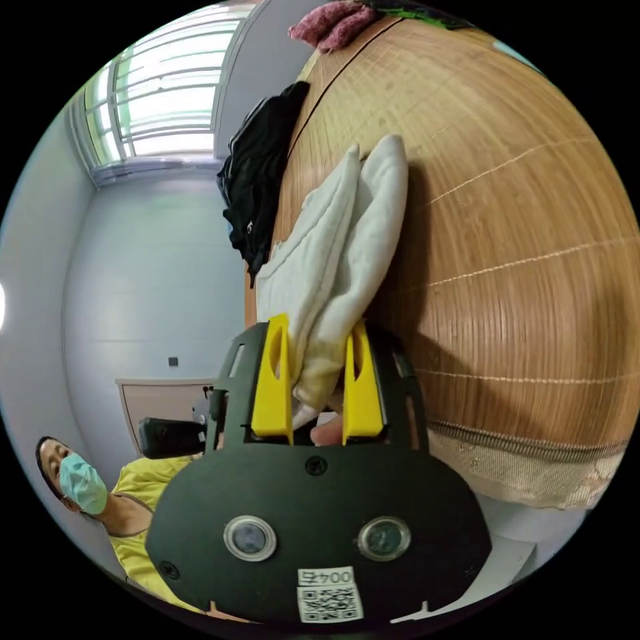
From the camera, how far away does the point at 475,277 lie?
0.348 ft

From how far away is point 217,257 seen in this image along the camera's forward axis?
6.704 ft

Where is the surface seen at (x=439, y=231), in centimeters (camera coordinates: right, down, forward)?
(10.2, -8.0, 13.0)

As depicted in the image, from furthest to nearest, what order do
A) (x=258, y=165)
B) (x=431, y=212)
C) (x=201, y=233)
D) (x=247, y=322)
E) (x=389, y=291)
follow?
(x=201, y=233)
(x=247, y=322)
(x=258, y=165)
(x=389, y=291)
(x=431, y=212)

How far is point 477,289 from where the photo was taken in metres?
0.105

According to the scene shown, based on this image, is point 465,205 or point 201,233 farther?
point 201,233

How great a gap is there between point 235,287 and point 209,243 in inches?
27.19

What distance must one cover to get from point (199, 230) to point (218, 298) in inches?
38.43

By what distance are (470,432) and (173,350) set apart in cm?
249.8

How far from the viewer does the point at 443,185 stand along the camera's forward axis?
116mm

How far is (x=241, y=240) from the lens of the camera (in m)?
1.026

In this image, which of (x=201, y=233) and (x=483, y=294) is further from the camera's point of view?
(x=201, y=233)

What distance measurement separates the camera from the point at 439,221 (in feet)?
0.418

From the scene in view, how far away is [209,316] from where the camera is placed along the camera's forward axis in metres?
1.980

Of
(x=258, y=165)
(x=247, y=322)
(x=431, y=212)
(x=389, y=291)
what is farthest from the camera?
(x=247, y=322)

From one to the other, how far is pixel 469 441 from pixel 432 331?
9.9 cm

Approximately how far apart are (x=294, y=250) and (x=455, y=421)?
1.371ft

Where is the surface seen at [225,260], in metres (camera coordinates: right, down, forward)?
(-1.218, -0.807, 2.096)

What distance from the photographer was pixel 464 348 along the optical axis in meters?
0.115

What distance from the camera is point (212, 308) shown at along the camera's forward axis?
1.999 metres

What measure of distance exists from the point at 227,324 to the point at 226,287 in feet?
1.517

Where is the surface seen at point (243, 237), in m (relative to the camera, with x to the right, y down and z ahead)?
(-0.472, -0.522, 0.988)

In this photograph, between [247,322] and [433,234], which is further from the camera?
[247,322]
